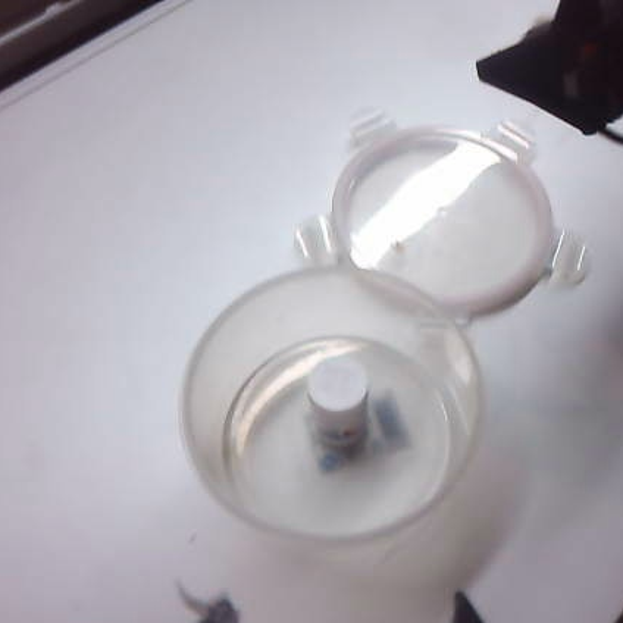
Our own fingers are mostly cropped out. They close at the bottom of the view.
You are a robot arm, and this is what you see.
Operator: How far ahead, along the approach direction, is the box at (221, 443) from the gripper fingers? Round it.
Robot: about 26 cm
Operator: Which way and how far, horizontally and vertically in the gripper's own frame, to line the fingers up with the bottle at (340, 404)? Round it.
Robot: left by 3 cm, down by 11 cm
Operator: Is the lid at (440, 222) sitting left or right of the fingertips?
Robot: right
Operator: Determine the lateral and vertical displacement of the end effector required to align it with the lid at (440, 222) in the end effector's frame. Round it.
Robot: right by 3 cm, down by 7 cm
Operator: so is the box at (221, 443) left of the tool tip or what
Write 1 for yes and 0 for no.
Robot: 1
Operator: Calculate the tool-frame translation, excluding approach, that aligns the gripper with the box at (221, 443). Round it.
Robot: left by 11 cm, down by 16 cm
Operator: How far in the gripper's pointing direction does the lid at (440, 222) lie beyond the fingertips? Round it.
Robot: about 40 cm
